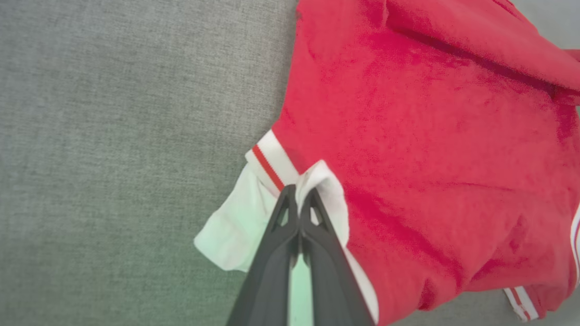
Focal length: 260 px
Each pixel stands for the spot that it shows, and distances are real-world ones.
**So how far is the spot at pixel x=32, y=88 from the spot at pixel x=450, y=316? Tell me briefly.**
Roughly 27.3 centimetres.

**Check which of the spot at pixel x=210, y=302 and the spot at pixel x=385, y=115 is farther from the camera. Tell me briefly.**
The spot at pixel x=385, y=115.

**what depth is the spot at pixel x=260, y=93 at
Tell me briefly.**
I'd say 13.9 centimetres.

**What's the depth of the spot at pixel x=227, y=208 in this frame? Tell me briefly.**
Approximately 12.9 centimetres.

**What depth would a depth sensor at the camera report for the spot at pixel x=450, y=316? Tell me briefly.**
17.4 centimetres or so.

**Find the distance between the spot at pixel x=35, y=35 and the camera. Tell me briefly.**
Somewhere near 11.1 centimetres.

